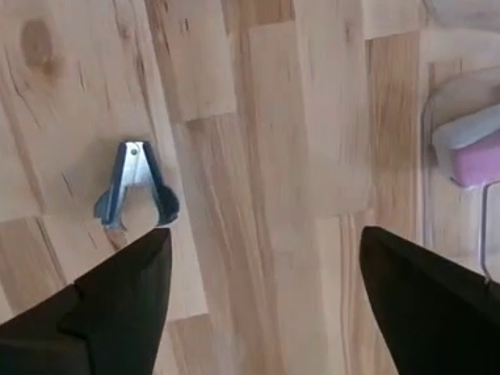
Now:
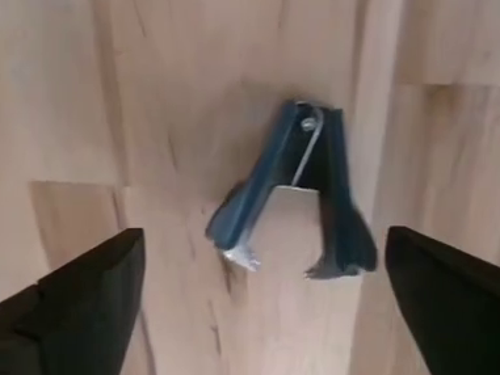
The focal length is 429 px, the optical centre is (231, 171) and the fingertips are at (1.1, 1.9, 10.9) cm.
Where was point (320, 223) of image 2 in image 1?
[154, 199]
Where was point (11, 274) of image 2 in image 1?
out of view
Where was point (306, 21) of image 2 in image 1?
[120, 103]
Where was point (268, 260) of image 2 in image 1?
[133, 226]
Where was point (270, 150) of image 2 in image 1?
[119, 168]
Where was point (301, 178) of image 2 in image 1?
[138, 179]
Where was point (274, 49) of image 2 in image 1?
[109, 119]
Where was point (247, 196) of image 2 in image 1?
[112, 194]
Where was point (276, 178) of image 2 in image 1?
[126, 182]
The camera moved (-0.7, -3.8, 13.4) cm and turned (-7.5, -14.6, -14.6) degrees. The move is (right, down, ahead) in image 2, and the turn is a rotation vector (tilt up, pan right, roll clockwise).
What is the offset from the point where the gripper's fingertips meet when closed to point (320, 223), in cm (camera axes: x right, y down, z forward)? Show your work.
In image 1: (154, 199)
Lens distortion: small
With the camera's turn undone = (154, 199) rotated by (7.5, 14.6, 14.6) degrees = (266, 137)
Parallax in y = 137 - 223 = -86 px
Pixels from centre = 137 - 171 = -34 px
Depth = (focal length * move down - pixels from centre * move ahead) / parallax = (429 * (-3.8) - (-34) * 13.4) / (-86) = (-1630.2 - (-455.6)) / (-86) = -1174.6 / (-86) = 13.7 cm
Right of the camera = (x - centre x) * depth / focal length = (320 - 231) * 13.7 / 429 = 2.8 cm
Down from the camera = (y - centre y) * depth / focal length = (223 - 171) * 13.7 / 429 = 1.7 cm
Offset = (right, down, depth) - fingertips = (2.8, 1.7, 13.7) - (1.1, 1.9, 10.9) = (1.7, -0.2, 2.8) cm
Between the fingers? no
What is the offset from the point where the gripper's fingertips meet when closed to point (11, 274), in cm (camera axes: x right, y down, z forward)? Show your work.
In image 1: out of view, so can't triangulate
Estimated depth ~ 19.3 cm
Right of the camera = (x - centre x) * depth / focal length = (11 - 231) * 19.3 / 429 = -9.9 cm
Down from the camera = (y - centre y) * depth / focal length = (274 - 171) * 19.3 / 429 = 4.6 cm
Offset = (right, down, depth) - fingertips = (-9.9, 4.6, 19.3) - (1.1, 1.9, 10.9) = (-11.0, 2.7, 8.4) cm
Between the fingers? no
